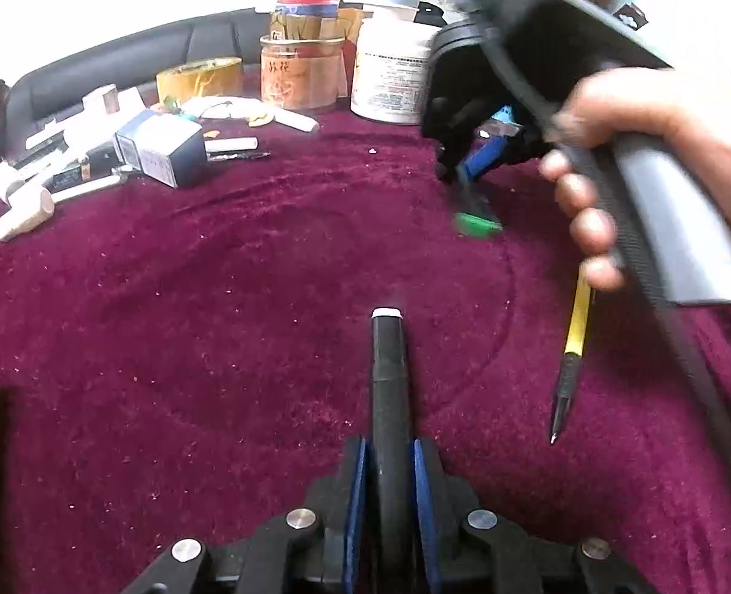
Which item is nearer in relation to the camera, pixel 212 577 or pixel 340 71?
pixel 212 577

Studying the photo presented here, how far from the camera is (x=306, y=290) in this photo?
7.06 inches

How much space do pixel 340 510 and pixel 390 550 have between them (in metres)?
0.03

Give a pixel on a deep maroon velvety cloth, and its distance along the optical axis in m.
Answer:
[211,307], 0.167 m

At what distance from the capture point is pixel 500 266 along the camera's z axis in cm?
20.9

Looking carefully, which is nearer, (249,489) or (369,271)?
(249,489)

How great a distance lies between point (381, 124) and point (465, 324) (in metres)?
0.26

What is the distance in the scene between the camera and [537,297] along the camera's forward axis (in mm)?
193

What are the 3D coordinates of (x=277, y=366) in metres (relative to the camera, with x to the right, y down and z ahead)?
(-0.036, 0.028, 0.148)

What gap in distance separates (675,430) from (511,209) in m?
0.19

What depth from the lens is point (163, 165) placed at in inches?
8.97

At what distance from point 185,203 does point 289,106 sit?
18.1cm

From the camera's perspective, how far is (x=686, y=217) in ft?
0.25

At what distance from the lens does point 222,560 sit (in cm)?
6.1

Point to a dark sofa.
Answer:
(107,60)

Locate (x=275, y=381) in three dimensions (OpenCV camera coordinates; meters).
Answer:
(-0.036, 0.033, 0.143)

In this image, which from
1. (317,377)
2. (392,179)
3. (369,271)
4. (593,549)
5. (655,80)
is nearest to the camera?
(593,549)

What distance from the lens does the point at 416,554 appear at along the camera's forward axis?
3.58 inches

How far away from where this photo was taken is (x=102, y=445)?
113 millimetres
